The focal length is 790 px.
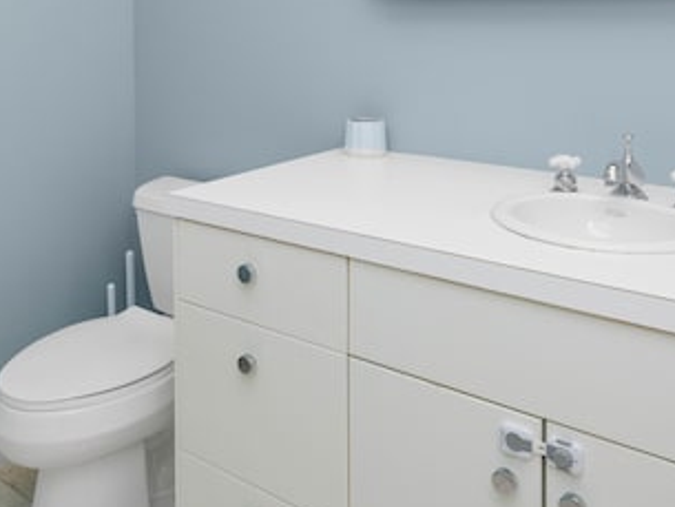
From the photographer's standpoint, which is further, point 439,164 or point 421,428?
point 439,164

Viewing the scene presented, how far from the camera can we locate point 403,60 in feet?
6.12

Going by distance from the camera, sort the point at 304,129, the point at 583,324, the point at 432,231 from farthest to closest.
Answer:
the point at 304,129 → the point at 432,231 → the point at 583,324

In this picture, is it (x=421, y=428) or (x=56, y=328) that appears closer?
(x=421, y=428)

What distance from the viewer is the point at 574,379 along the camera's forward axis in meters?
1.07

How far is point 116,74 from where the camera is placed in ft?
7.76

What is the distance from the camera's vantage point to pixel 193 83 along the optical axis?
7.42 ft

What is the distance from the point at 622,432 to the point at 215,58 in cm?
155

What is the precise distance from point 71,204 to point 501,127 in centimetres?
127

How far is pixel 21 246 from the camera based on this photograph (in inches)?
84.9

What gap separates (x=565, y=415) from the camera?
108 cm

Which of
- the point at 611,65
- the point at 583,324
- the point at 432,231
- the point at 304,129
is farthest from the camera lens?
the point at 304,129

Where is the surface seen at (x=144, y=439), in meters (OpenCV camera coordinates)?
(-0.46, 0.44, 1.83)

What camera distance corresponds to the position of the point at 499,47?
173 cm

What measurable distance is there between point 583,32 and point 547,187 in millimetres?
315

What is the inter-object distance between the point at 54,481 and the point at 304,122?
107 cm

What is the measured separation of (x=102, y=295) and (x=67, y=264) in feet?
0.58

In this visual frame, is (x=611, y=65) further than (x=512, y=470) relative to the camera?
Yes

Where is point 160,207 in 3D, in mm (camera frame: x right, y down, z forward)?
(-466, -122, 2030)

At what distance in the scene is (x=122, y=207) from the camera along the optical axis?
2458mm

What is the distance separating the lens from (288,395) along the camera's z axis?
4.46ft

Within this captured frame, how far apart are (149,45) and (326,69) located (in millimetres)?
683

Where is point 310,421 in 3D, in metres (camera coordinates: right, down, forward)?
(-0.05, 0.28, 1.34)
